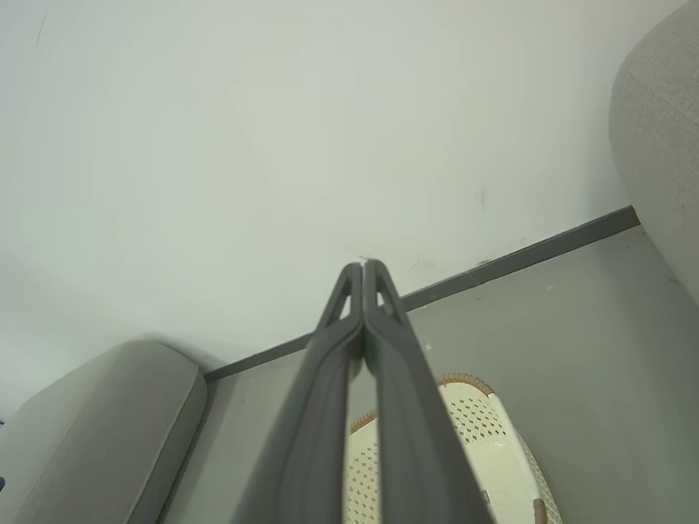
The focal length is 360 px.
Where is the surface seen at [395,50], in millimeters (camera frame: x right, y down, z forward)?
(58, -265, 440)

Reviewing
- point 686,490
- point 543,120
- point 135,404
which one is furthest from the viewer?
point 135,404

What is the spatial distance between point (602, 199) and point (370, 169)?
0.355 meters

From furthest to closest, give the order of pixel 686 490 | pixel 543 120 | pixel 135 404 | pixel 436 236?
pixel 135 404, pixel 436 236, pixel 543 120, pixel 686 490

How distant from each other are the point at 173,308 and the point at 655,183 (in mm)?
1002

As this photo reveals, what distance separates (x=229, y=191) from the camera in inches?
25.59

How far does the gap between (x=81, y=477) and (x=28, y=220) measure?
1.865 feet

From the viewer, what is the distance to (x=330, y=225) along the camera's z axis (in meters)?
0.670

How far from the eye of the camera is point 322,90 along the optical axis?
1.615 feet

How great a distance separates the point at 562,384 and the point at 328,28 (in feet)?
1.852

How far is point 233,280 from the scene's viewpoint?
831 millimetres

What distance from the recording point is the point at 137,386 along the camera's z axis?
0.893 meters

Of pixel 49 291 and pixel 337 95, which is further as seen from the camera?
pixel 49 291

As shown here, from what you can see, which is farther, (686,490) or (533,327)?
(533,327)

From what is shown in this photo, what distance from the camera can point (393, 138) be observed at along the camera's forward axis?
1.724 ft

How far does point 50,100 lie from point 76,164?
0.123 metres

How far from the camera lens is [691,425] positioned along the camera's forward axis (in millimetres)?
375

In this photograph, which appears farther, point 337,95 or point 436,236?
point 436,236

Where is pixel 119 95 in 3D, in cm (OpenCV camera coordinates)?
(-36.1, -26.3, 54.6)

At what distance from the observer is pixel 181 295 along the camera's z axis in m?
0.902

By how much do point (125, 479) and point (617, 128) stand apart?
1.109 m

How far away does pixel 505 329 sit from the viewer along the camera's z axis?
607 millimetres

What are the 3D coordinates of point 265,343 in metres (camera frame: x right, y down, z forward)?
(-0.234, 0.227, 1.004)
